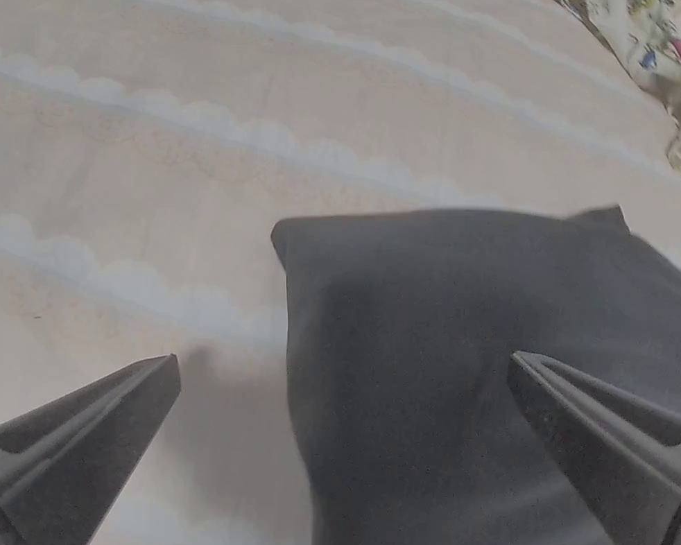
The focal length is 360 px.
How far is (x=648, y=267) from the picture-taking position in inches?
5.93

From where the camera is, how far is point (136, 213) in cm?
12.8

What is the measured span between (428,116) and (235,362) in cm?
14.9

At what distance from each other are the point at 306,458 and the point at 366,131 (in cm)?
14.0

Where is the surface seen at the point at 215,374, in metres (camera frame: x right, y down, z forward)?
(-0.043, 0.037, 0.124)

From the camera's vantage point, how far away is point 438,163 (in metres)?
0.168

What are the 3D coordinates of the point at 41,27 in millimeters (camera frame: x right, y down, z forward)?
(-168, -123, 130)

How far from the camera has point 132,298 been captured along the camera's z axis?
12.1 cm

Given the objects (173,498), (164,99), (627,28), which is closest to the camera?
(173,498)

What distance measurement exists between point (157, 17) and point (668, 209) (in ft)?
1.222

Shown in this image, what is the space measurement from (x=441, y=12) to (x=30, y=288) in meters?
0.281

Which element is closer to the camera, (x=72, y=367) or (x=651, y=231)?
(x=72, y=367)

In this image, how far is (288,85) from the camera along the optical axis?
0.516 feet

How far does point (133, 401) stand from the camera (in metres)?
0.080

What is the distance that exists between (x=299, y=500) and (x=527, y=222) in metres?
0.139

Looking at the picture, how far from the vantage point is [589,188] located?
19.3 cm

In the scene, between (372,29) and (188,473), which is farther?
(372,29)

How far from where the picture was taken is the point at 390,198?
0.157m

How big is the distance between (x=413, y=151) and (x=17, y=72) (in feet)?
0.682

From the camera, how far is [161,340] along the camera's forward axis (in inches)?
4.78

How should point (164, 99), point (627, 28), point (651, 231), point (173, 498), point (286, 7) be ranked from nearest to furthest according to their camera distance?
point (173, 498), point (164, 99), point (286, 7), point (651, 231), point (627, 28)

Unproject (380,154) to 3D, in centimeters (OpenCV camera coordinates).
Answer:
(1.9, -5.5, 16.1)

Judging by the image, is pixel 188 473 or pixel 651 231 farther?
pixel 651 231
